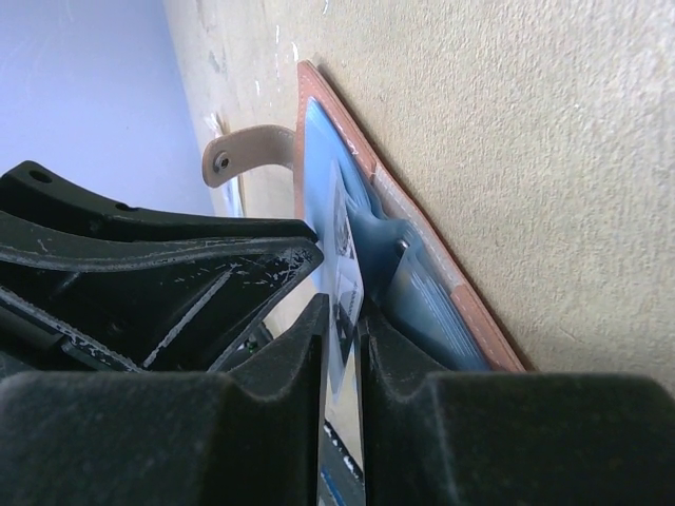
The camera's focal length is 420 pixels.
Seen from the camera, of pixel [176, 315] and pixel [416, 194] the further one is pixel [176, 315].
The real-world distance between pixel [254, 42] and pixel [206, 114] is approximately 0.251 m.
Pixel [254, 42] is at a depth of 0.214 m.
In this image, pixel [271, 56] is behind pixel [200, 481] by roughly 0.164 m.
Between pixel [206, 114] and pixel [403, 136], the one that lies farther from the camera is pixel [206, 114].
